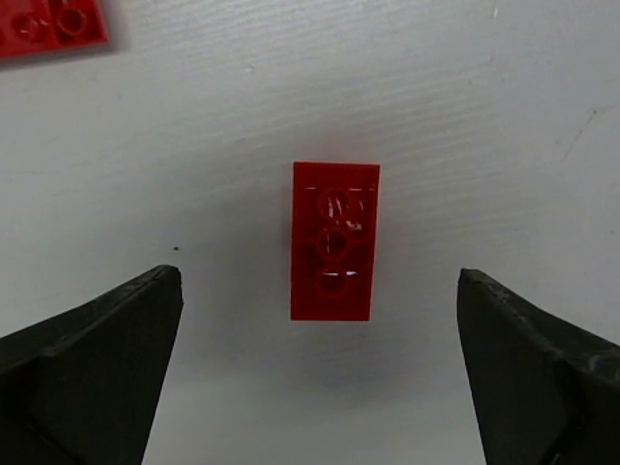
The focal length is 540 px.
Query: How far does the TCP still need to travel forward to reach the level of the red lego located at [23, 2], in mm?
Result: Approximately 84 millimeters.
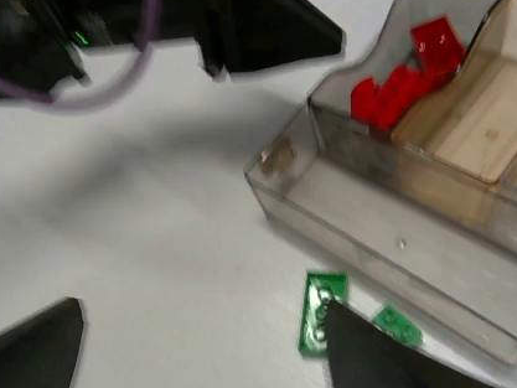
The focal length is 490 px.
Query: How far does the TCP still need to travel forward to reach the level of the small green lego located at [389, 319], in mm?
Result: Approximately 101 millimeters.
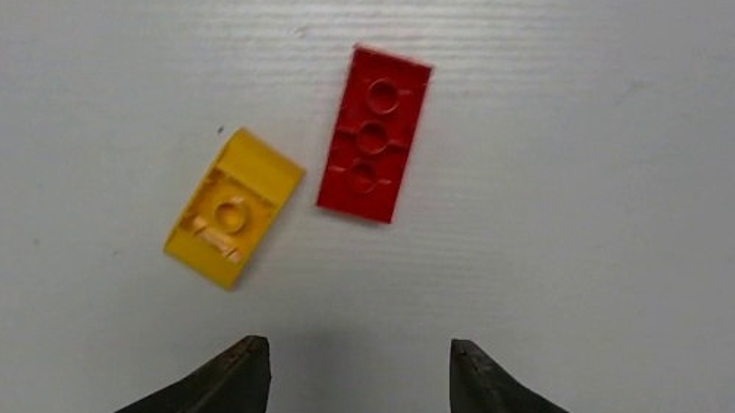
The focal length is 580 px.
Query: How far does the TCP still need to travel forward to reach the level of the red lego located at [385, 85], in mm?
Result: Approximately 119 millimeters.
